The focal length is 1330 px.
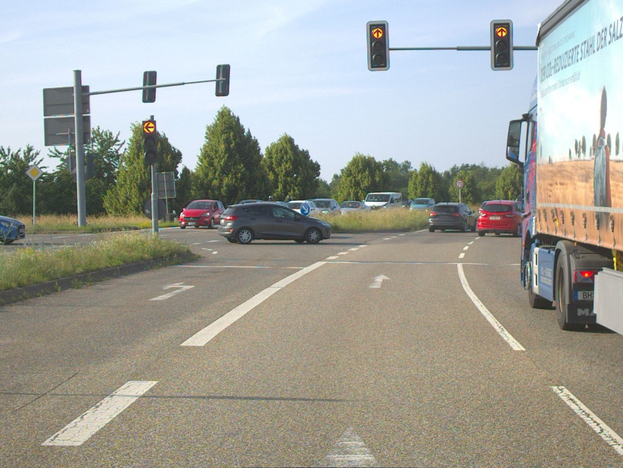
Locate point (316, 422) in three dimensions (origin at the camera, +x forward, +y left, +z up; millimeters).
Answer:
(9322, -34, -1306)

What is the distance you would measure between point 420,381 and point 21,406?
11.5ft

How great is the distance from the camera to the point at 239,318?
17.7 meters

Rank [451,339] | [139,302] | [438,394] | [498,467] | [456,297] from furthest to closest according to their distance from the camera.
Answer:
[456,297], [139,302], [451,339], [438,394], [498,467]

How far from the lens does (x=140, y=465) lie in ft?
25.7

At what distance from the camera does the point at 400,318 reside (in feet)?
59.0

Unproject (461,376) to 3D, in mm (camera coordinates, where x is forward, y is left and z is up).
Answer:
(11924, -1340, -1260)

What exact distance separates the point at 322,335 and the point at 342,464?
25.5 ft

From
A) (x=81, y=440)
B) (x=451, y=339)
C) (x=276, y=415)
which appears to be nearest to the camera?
(x=81, y=440)

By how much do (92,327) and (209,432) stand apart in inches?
299

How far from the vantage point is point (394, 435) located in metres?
8.83

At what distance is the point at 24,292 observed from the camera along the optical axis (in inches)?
816

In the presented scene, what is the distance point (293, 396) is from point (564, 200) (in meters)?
7.07

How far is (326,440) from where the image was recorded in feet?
28.5

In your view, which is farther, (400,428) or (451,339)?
(451,339)

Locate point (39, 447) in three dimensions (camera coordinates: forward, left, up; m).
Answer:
(8.39, 1.71, -1.33)

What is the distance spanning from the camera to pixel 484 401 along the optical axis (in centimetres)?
1027

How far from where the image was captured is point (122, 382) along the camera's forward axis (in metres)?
11.3

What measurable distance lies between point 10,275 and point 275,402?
1090cm

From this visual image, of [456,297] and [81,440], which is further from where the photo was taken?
[456,297]

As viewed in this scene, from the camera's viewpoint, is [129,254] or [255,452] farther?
[129,254]

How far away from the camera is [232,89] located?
196 feet

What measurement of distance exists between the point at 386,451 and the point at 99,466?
1.79 m
